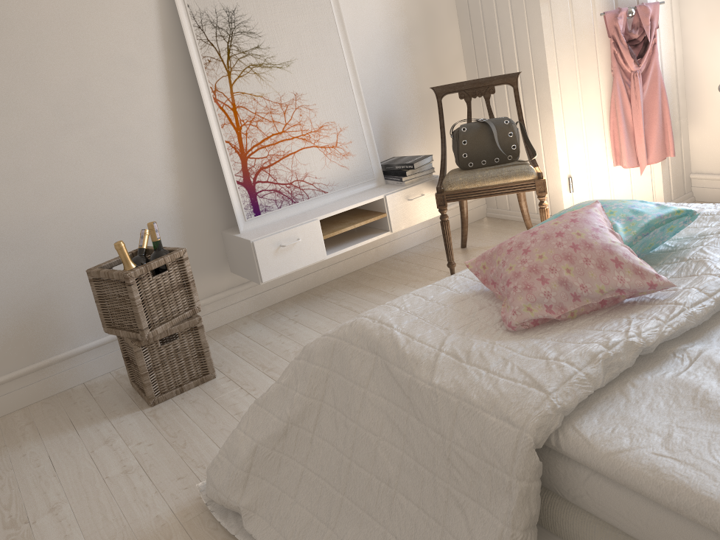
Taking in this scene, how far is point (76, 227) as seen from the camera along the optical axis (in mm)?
2733

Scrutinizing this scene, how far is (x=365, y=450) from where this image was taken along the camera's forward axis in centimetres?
150

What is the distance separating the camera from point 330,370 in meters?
1.67

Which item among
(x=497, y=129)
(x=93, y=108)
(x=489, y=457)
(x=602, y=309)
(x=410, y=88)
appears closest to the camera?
(x=489, y=457)

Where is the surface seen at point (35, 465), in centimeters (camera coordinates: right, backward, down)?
(-111, -230, 66)

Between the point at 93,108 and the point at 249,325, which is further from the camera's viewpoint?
the point at 249,325

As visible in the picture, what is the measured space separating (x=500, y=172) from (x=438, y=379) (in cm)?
193

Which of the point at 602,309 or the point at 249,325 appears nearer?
the point at 602,309

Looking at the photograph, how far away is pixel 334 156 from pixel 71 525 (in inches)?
77.1

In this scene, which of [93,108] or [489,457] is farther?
[93,108]

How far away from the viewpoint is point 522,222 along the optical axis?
384cm

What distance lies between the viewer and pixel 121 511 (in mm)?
1969

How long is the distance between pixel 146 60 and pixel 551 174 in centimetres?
218

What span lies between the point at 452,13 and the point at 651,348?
2.93 m

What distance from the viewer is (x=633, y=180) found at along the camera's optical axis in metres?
3.47

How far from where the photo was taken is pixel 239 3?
2.91 meters

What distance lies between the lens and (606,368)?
3.95ft

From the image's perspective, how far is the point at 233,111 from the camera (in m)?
2.93

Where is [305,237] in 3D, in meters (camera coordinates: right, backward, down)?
(-0.25, -2.98, -0.15)

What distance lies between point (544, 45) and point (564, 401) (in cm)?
263

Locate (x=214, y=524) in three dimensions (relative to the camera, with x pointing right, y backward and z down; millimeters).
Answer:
(-394, -1839, 681)

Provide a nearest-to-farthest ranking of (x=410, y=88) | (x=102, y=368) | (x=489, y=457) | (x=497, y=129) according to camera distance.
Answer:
(x=489, y=457) < (x=102, y=368) < (x=497, y=129) < (x=410, y=88)

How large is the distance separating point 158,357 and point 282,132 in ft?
3.94
